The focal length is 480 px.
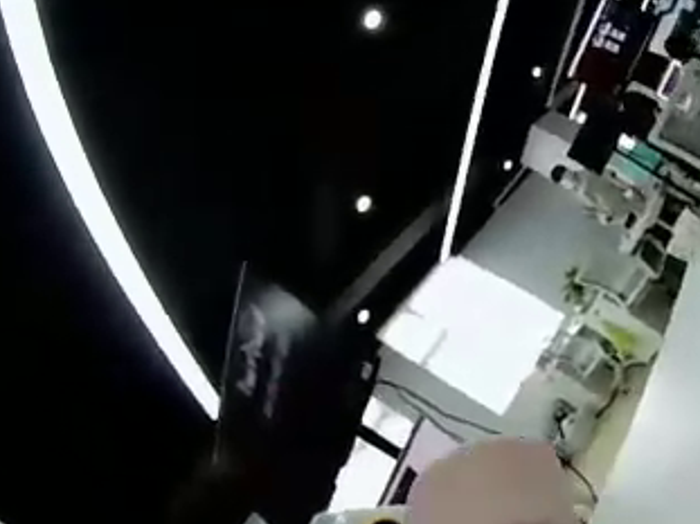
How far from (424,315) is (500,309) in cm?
89.4

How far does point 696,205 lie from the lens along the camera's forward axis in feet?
10.689

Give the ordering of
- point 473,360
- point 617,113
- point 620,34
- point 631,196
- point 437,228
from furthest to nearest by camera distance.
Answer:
point 437,228 > point 473,360 > point 631,196 > point 617,113 > point 620,34

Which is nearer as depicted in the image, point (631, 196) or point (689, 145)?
point (689, 145)

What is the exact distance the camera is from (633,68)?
226.6cm

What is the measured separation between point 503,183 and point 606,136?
2353 millimetres

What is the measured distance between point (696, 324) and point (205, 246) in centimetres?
290.9

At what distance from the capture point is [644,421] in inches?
25.07

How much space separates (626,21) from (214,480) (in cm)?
473.4

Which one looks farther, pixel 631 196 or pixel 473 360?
pixel 473 360

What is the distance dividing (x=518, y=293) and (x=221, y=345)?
341.3 centimetres

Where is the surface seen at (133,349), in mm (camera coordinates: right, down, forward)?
(-1435, 488, 2864)

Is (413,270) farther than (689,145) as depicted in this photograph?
Yes

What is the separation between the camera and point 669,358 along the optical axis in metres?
0.708

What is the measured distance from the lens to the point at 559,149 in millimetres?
5578

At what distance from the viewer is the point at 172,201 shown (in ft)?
8.929

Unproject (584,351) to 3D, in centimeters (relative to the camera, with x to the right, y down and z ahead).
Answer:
(227.0, 83.1, 417.4)

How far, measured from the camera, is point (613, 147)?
3531 mm

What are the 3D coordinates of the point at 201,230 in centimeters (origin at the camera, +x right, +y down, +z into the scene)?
(-96.8, -23.5, 300.2)

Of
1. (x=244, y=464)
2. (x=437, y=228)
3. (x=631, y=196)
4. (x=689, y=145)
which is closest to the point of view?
(x=244, y=464)

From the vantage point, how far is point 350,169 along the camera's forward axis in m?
3.916

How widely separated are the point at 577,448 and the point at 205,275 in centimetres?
381.3

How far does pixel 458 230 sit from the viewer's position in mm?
5634
